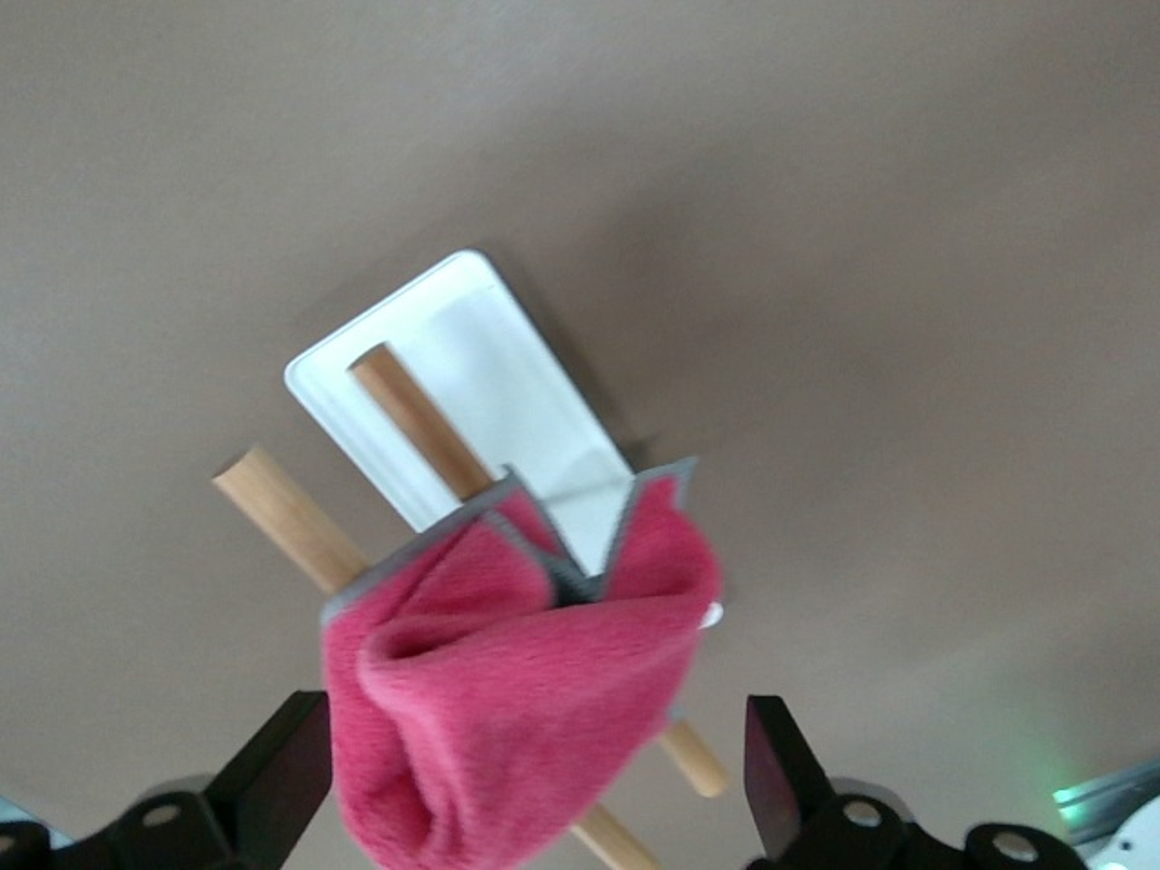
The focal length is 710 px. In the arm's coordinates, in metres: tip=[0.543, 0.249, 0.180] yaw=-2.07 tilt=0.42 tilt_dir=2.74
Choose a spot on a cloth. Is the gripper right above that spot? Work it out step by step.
Cloth: pixel (515, 698)
Spot straight below the gripper: (542, 544)
Offset right in the picture ~ -0.008 m
Offset up in the picture ~ -0.023 m
Picture right, in the arm's axes = (cos(yaw), sin(yaw)) = (cos(-2.07), sin(-2.07)) = (-0.479, -0.878)
Picture up, in the arm's axes = (-sin(yaw), cos(yaw)) = (0.878, -0.479)
Move = offset right * picture right + offset up * picture up = -0.008 * (-0.479, -0.878) + (-0.023) * (0.878, -0.479) = (-0.016, 0.018) m
New position = tip + move = (0.543, 0.249) + (-0.016, 0.018) = (0.527, 0.267) m
Length of the move = sqrt((-0.016)**2 + 0.018**2) = 0.024 m
Lined up (within 0.02 m)? 0.024 >= 0.02, so no
